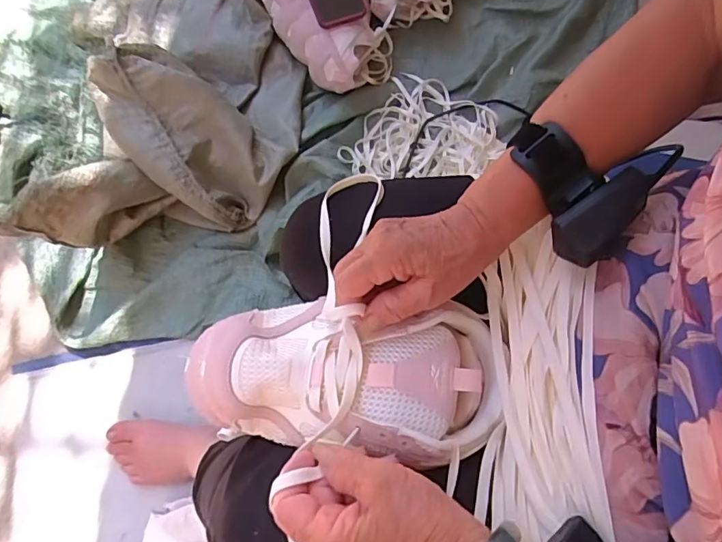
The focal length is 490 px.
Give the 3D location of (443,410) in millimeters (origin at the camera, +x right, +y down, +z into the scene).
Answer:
(59, 94, 347)

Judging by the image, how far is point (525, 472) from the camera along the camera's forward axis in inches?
12.97

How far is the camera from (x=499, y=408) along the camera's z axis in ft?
1.174

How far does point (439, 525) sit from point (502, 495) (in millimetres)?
92

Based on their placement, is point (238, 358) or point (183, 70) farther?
point (183, 70)

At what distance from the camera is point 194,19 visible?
35.44 inches

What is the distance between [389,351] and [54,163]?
0.784 metres

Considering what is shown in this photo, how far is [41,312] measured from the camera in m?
0.847

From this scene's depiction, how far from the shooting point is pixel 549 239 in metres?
0.348

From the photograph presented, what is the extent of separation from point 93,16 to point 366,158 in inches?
23.53

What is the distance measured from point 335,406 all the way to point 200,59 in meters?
0.738

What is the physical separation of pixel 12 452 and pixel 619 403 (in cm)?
84.0

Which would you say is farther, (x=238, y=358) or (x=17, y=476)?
(x=17, y=476)

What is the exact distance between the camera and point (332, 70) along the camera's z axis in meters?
0.802

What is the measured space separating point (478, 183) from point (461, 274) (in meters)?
0.064

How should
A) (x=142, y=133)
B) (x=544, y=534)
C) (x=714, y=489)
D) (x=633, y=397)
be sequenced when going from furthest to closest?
(x=142, y=133) → (x=544, y=534) → (x=633, y=397) → (x=714, y=489)

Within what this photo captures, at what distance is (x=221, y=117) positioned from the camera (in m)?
0.757

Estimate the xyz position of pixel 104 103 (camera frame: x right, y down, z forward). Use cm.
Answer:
(-37.1, -24.9, 74.6)

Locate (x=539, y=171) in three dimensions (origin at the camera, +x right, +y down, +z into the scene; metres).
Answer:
(0.117, -0.065, 0.304)

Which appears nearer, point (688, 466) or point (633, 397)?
point (688, 466)

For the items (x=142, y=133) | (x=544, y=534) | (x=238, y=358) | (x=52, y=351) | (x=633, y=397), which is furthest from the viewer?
(x=52, y=351)

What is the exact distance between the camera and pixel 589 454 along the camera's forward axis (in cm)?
29.8

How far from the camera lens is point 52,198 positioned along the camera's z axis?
70.8 centimetres
